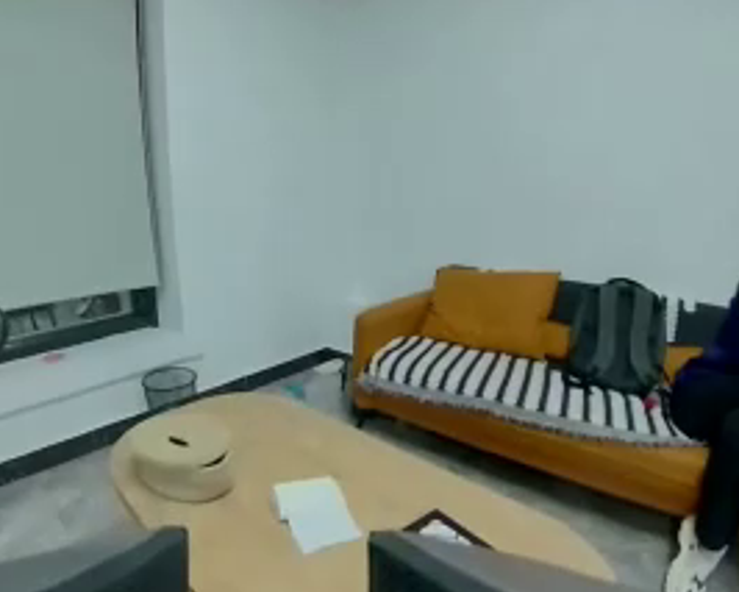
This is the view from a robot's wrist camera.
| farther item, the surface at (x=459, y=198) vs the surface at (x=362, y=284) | the surface at (x=362, y=284) |
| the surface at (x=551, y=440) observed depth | 122 centimetres |
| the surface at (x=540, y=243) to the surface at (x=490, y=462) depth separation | 30 centimetres |
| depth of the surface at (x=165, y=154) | 153 centimetres |
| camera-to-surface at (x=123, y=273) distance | 157 centimetres |
